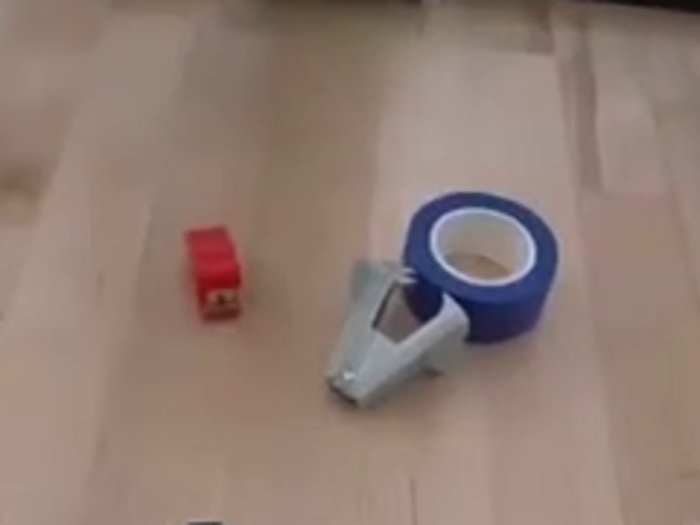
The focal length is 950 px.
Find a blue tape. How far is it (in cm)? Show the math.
Position in the image: (503, 298)
Endpoints: (406, 242), (550, 290)
Size in the image = √((550 − 406)² + (290 − 242)²) = 152 px
Real size ≈ 5.9 cm
Distance from the camera = focal length × real size / size in the image = 950 × 5.9 / 152 = 36.9 cm
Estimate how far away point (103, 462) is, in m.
0.331
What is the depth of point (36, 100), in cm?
44.2
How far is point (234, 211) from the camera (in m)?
0.410
